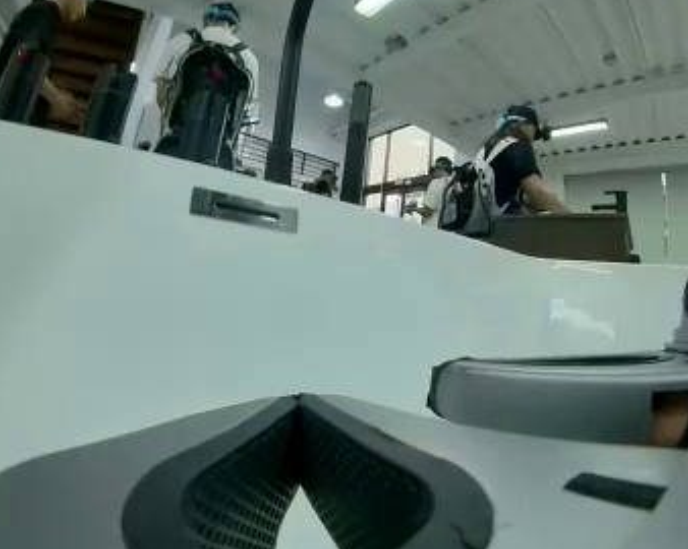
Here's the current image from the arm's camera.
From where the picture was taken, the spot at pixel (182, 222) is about 9 in away.
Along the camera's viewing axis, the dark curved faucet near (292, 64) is 12 in out.
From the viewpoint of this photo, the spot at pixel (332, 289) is 13 in away.
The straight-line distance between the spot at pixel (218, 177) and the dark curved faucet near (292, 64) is 7 in.
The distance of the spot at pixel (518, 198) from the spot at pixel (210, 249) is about 57 in.
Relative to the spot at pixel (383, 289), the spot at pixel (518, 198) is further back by 37 in.
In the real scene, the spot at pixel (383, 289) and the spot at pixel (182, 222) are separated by 10 in, point to point.
